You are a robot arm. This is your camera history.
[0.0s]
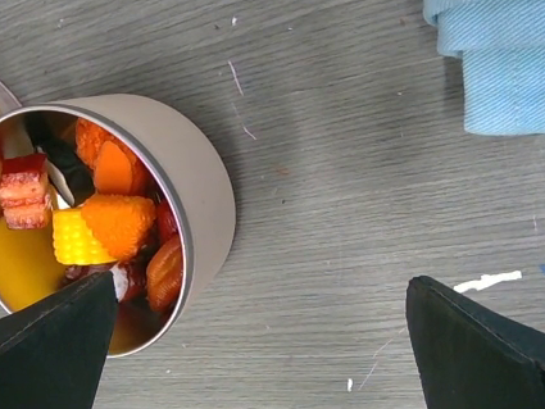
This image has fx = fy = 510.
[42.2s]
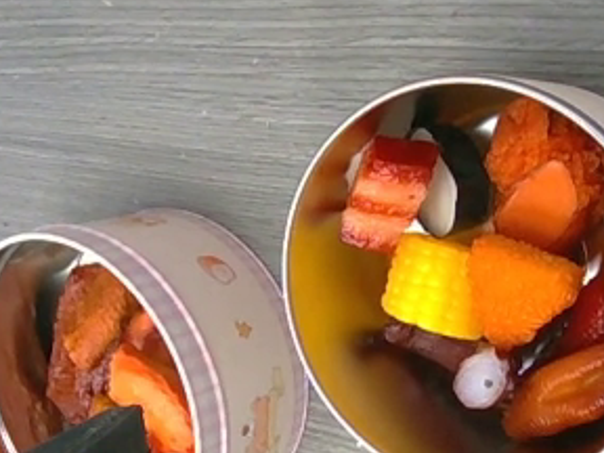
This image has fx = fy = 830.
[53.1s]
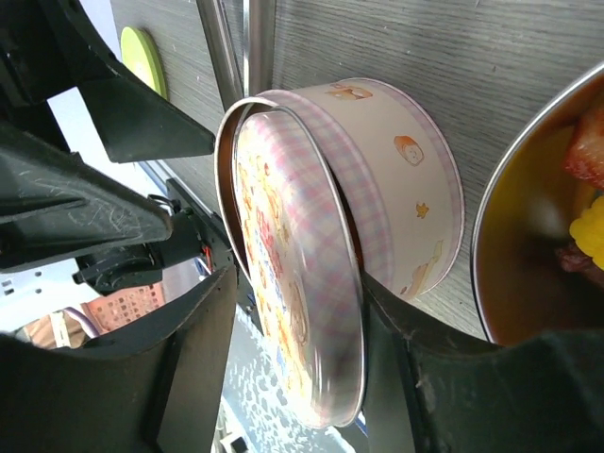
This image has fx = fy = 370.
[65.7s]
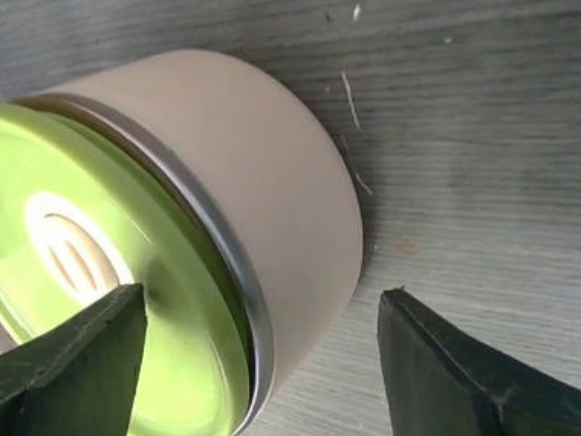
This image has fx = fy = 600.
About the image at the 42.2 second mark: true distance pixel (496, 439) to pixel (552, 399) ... 0.029 m.
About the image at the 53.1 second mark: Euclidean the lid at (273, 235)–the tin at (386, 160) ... 0.055 m.
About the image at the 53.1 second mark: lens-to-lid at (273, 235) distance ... 0.150 m.
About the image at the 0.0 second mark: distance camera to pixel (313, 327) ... 0.264 m.
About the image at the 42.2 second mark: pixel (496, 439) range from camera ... 0.249 m.
